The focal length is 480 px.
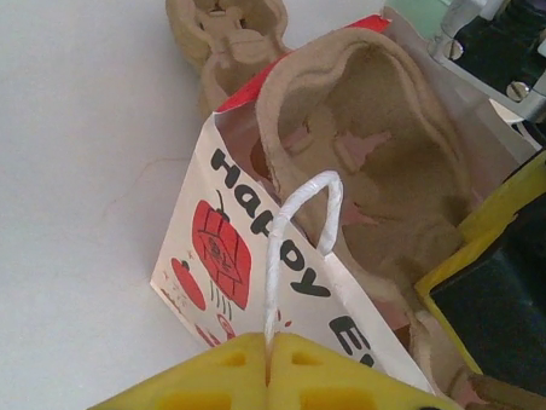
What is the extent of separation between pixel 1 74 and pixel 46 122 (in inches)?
2.59

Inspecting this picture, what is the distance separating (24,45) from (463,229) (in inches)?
17.04

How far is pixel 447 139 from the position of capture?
8.99 inches

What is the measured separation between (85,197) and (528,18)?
370mm

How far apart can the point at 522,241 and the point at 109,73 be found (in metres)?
0.422

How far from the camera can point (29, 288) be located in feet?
1.201

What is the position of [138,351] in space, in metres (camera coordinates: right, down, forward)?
(-0.105, 0.114, 0.372)

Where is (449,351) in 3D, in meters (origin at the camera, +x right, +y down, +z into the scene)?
(0.077, 0.064, 0.212)

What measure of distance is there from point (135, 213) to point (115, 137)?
78 mm

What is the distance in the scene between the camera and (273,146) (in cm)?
17.1

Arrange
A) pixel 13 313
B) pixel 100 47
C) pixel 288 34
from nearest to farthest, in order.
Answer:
pixel 13 313, pixel 100 47, pixel 288 34

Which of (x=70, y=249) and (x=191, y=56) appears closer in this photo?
(x=70, y=249)

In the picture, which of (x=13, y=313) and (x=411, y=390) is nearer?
(x=411, y=390)

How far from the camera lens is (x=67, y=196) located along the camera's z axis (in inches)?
15.81

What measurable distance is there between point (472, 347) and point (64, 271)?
31.7cm

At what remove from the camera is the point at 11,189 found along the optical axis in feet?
1.280

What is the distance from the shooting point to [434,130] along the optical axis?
0.225 m

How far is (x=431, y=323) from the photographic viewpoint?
0.617 feet

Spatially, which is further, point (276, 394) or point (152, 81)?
point (152, 81)

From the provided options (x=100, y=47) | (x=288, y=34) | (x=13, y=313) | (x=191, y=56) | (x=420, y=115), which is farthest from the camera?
(x=288, y=34)

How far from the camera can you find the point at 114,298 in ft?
1.252

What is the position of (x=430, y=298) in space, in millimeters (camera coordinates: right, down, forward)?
(55, 32, 169)

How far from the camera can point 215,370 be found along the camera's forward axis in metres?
0.077
